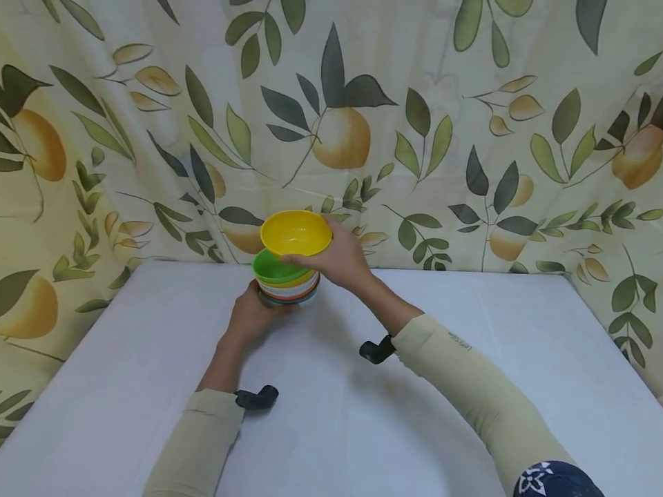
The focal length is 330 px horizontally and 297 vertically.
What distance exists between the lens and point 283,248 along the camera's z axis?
54.6 centimetres

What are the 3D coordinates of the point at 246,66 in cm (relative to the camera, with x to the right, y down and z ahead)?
(-11.5, -27.6, 46.3)

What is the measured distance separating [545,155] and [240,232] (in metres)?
0.603

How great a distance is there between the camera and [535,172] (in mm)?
585

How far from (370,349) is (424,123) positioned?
396 millimetres

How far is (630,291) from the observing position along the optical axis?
0.574 metres

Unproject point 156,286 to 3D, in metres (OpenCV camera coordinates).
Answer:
(-0.352, 0.086, 0.701)

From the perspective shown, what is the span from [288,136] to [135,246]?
0.454 m

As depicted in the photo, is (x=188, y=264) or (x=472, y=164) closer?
(x=472, y=164)

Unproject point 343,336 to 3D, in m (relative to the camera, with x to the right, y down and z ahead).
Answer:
(0.022, 0.180, 0.608)

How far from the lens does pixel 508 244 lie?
70.3 cm

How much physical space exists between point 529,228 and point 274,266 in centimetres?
53.2

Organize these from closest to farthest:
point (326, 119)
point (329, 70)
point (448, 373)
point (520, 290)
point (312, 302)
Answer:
point (448, 373)
point (329, 70)
point (326, 119)
point (312, 302)
point (520, 290)

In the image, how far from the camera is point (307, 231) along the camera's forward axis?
0.542 meters

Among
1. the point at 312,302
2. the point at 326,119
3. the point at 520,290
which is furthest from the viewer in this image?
the point at 520,290

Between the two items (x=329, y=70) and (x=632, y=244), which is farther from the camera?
(x=632, y=244)

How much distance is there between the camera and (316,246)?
547 mm

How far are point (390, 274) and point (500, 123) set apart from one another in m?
0.405

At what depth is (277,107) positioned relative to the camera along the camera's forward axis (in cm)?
50.2

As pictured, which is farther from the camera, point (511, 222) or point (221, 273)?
point (221, 273)

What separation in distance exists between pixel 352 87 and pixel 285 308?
428 mm

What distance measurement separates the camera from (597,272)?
0.648 meters

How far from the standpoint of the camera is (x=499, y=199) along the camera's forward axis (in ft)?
2.088
